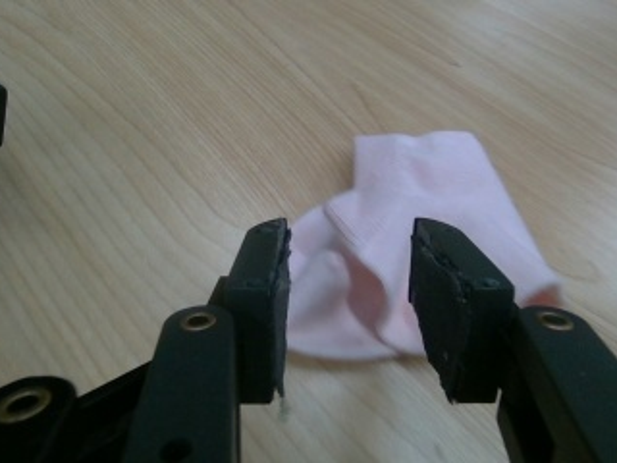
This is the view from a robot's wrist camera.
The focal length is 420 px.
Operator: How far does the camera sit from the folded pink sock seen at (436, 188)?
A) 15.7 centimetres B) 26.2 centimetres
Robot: A
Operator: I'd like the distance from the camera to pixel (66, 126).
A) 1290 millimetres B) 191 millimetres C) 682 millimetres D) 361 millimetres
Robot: B
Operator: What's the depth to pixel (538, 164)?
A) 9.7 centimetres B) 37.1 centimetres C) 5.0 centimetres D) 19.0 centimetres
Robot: D
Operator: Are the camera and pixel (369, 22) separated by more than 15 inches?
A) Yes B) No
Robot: B
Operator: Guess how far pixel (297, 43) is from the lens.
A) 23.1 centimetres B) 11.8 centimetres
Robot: A
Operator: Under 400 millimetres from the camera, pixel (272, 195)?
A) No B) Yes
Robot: B
